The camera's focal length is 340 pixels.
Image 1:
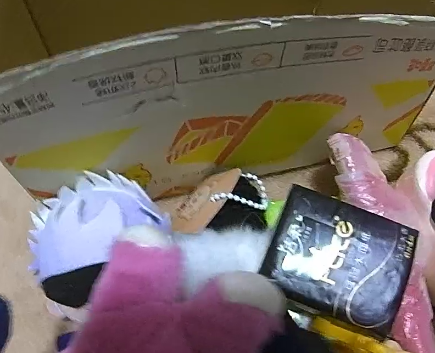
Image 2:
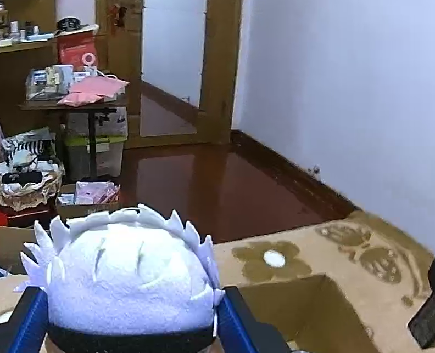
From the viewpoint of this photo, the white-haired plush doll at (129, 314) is 0.10 meters away.
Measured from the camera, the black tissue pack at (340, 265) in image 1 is 0.13 meters away.
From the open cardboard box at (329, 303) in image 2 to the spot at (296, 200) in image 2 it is 1.54 meters.
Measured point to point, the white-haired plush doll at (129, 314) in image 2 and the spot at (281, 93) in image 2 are 1.97 meters apart.
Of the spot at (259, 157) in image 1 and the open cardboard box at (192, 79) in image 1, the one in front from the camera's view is the open cardboard box at (192, 79) in image 1.
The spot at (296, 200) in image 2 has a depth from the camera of 1.82 meters.
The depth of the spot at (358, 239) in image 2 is 0.59 meters.
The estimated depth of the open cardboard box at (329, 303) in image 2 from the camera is 0.32 meters.
